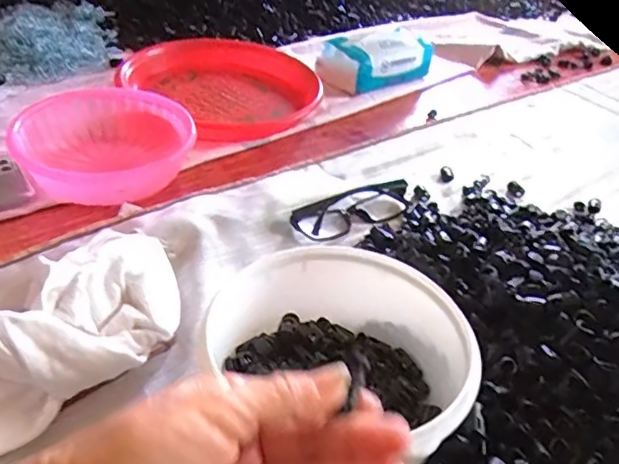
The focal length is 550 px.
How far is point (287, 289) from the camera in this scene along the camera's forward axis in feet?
1.329

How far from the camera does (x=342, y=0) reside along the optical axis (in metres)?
1.075

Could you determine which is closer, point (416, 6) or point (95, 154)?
point (95, 154)

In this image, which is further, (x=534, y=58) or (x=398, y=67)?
(x=534, y=58)

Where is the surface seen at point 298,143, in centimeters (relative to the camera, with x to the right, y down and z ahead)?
(-1.4, -11.1, 69.2)

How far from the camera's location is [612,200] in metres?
0.638

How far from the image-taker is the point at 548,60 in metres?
0.997

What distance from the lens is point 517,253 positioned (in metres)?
0.426

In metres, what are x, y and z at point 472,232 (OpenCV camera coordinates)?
(0.140, 0.000, 0.474)

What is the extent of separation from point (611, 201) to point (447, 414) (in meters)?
0.460

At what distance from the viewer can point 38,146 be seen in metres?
0.619

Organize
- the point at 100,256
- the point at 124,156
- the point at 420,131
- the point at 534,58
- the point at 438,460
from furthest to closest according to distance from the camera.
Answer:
the point at 534,58
the point at 420,131
the point at 124,156
the point at 100,256
the point at 438,460

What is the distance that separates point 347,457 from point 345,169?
441 millimetres

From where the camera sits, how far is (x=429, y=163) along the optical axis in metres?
0.653

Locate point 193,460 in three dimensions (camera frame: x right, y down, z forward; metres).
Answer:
(-0.041, 0.081, 0.196)

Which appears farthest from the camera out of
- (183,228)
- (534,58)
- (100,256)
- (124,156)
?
(534,58)

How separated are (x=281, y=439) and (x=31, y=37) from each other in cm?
86.7

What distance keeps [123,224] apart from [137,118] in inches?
7.47

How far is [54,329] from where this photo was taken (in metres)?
0.336

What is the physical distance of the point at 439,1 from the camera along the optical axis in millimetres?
1188

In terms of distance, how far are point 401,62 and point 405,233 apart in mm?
388

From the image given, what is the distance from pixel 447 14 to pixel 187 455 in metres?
1.172

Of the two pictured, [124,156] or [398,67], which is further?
[398,67]
